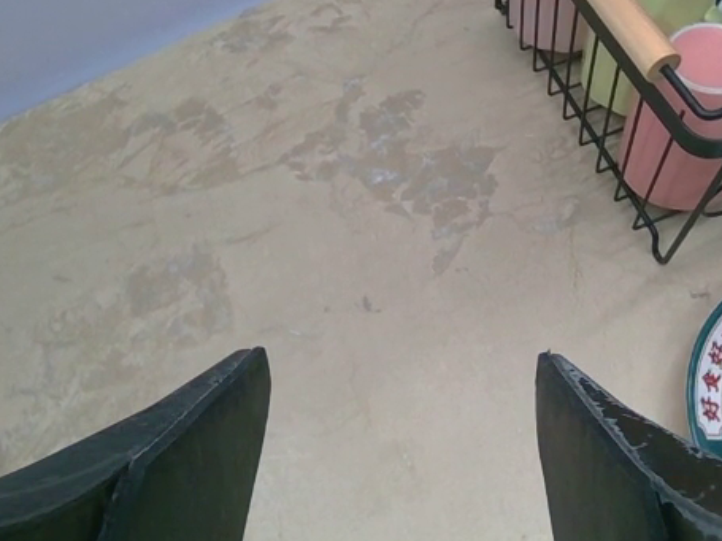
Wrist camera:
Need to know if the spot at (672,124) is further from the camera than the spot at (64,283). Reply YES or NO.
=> NO
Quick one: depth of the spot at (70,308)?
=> I'd say 535 millimetres.
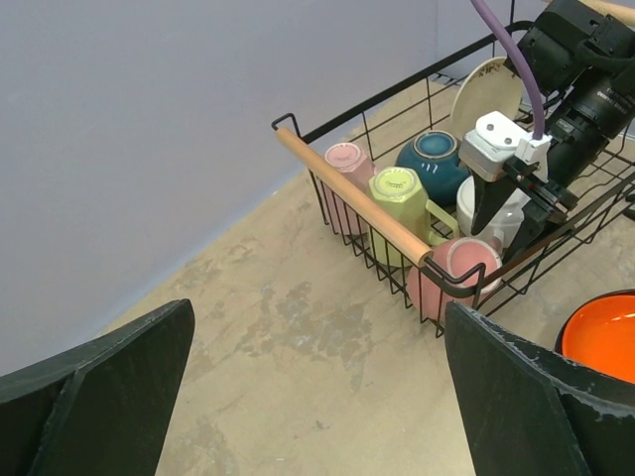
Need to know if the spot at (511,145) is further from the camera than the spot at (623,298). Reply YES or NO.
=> NO
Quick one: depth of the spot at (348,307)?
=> I'd say 558 millimetres.
